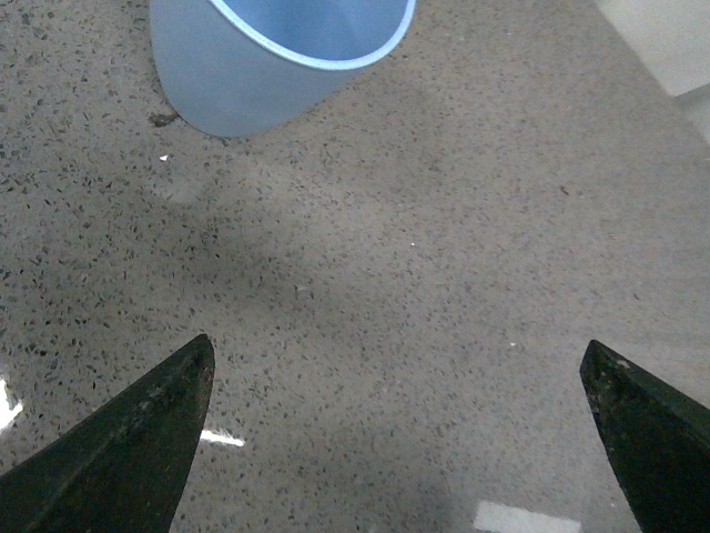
Give me the range from the camera to point (x=156, y=495). Measure in centimetres.
Answer: 7.9 cm or so.
Work out how far point (x=38, y=231) is from the camera's viewpoint. Measure in centimetres.
Answer: It's roughly 17.0 cm from the lens.
Tell me if point (x=626, y=37) is nearer to the camera than 30 cm. (Y/N)
Answer: N.
Can you tell how far point (x=68, y=207) is from the camera in centimetres?
Answer: Depth: 17.6 cm.
Is point (x=145, y=298) more in the foreground than point (x=582, y=40)? (Y/N)
Answer: Y.
From the camera's point of view, is point (x=553, y=335) more than 69 cm away? (Y/N)
Answer: N.
